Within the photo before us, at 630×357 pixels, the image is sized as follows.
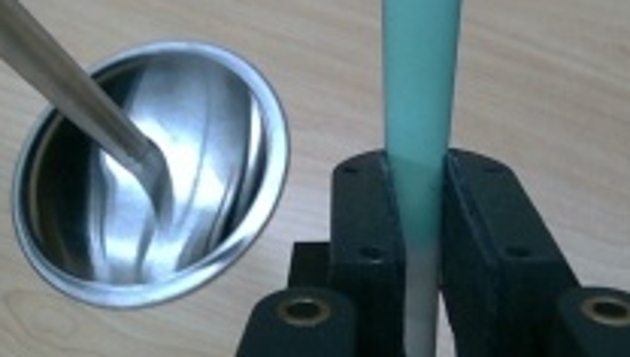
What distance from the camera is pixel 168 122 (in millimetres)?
347

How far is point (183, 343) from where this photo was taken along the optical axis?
301mm

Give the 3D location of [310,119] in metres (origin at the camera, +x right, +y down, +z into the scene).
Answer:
(-0.002, -0.030, 0.333)

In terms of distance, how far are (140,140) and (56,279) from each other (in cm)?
7.7

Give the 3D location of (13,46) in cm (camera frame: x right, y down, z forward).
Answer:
(-10.6, -4.7, 23.7)

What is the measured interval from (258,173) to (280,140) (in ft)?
0.065

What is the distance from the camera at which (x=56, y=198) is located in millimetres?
340

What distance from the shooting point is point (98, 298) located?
31.5 centimetres

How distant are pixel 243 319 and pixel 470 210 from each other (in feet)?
0.738

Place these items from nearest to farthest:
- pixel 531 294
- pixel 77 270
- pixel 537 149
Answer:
1. pixel 531 294
2. pixel 537 149
3. pixel 77 270

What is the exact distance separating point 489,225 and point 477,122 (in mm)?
240

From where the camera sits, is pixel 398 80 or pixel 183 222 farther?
pixel 183 222

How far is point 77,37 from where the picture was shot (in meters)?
0.389

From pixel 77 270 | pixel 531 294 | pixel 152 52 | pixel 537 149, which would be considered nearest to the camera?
pixel 531 294

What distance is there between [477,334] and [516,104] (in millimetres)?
249

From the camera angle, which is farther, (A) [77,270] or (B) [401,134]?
(A) [77,270]

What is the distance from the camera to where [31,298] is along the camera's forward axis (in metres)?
0.326

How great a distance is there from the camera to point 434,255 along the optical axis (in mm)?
111

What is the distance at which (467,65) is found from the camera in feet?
1.068

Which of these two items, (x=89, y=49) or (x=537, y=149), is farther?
(x=89, y=49)

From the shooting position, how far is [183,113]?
0.347 m

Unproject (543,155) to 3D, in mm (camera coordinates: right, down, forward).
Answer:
(106, -11, 298)

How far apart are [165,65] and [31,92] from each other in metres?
0.081
